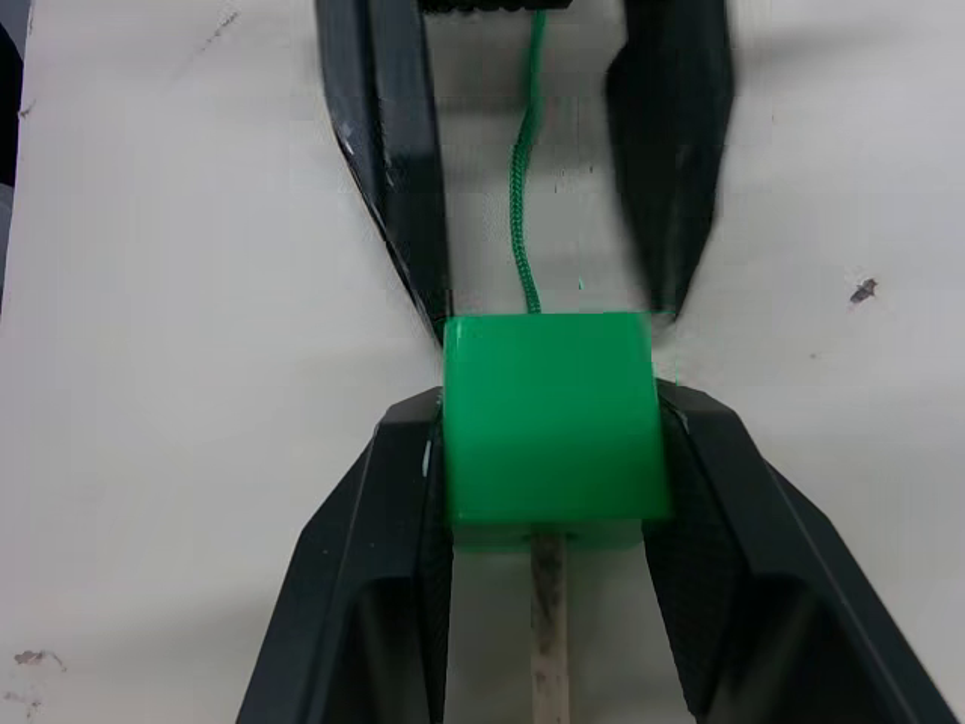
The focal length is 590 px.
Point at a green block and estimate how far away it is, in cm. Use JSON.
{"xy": [551, 414], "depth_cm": 7.5}
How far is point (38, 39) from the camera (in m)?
0.143
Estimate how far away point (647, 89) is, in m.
0.105
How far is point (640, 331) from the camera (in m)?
0.080
